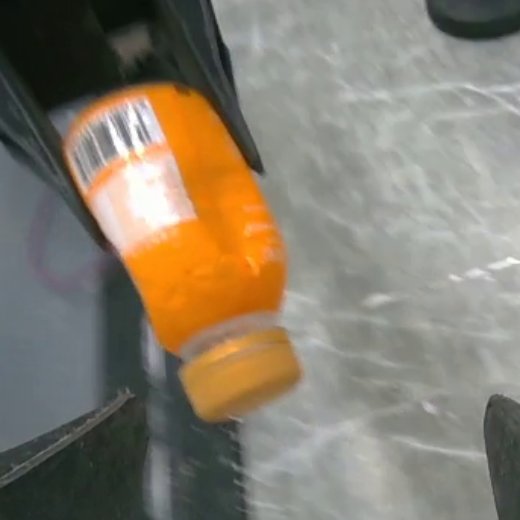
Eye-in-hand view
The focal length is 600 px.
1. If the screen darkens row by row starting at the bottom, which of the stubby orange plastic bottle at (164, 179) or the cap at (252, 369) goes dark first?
The cap.
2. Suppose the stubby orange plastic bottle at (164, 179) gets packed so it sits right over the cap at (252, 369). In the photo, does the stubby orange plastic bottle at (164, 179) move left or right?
Right.
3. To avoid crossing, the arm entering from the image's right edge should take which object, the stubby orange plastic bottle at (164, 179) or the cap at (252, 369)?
The cap.
